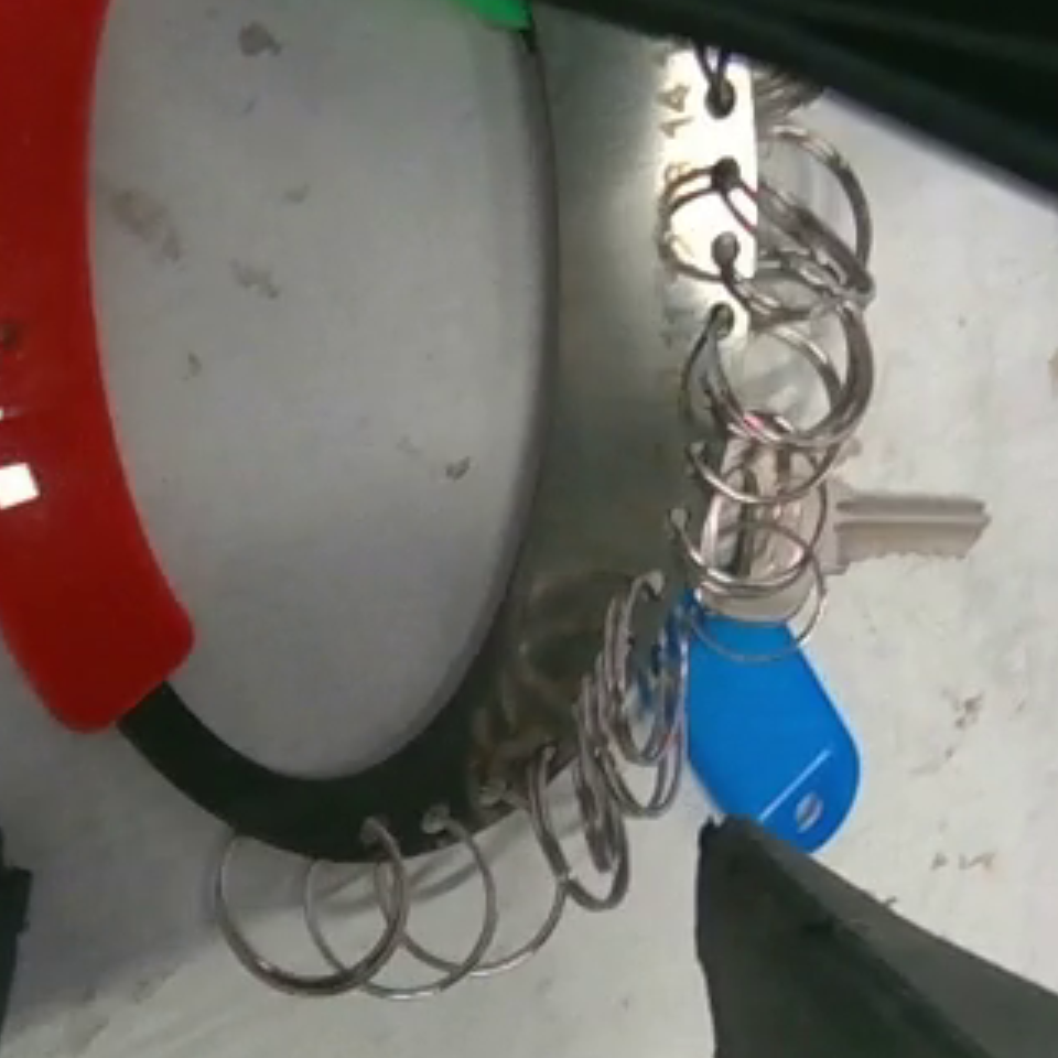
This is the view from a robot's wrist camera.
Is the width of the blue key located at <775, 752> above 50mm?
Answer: No.
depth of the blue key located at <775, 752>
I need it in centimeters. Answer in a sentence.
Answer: The blue key located at <775, 752> sits 19.6cm from the camera.
